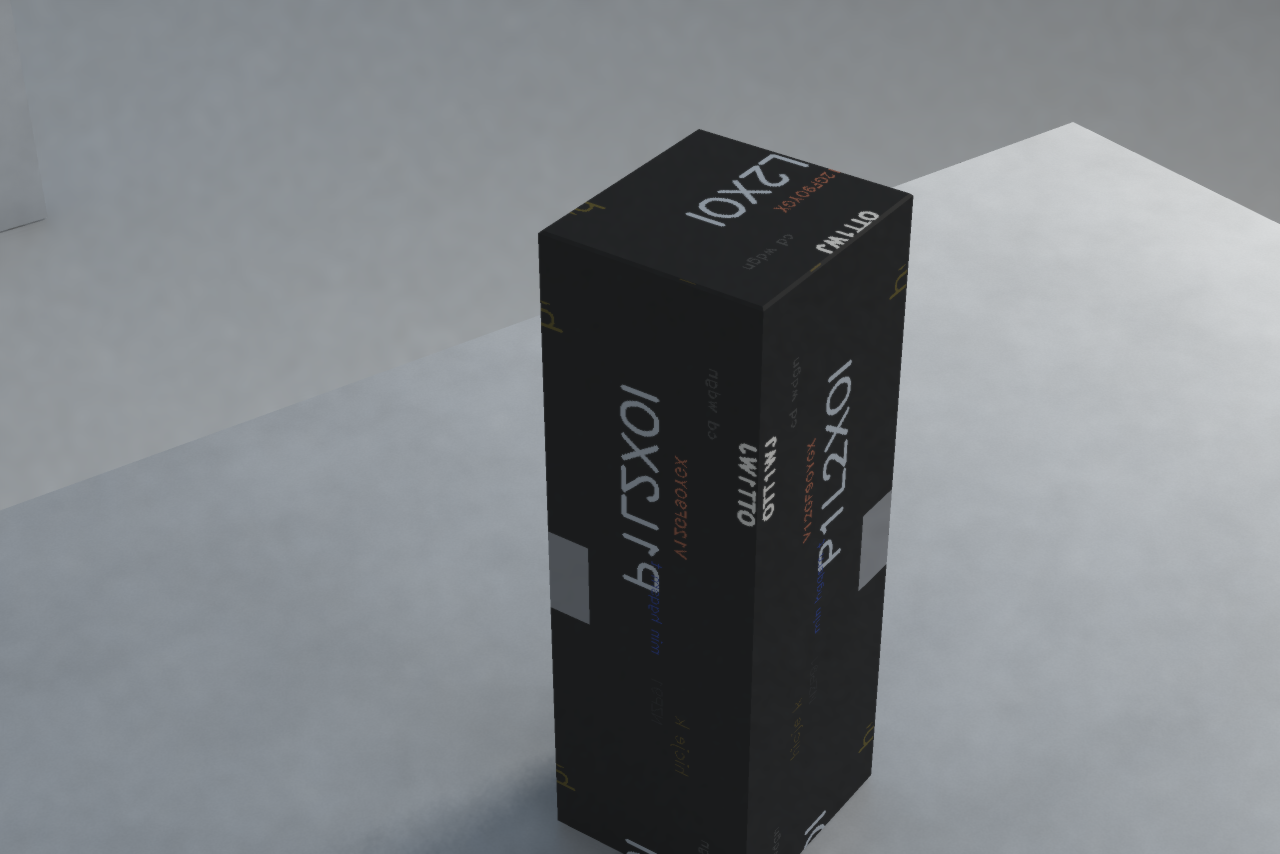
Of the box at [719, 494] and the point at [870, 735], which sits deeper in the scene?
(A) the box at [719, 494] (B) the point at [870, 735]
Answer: (B)
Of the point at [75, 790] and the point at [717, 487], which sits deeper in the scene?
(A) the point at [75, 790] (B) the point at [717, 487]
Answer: (A)
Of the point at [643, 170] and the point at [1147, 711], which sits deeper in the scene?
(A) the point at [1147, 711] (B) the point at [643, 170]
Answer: (A)
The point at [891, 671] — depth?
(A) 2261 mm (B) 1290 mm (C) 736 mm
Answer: (C)
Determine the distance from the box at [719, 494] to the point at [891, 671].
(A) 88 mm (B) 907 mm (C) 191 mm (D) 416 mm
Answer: (C)
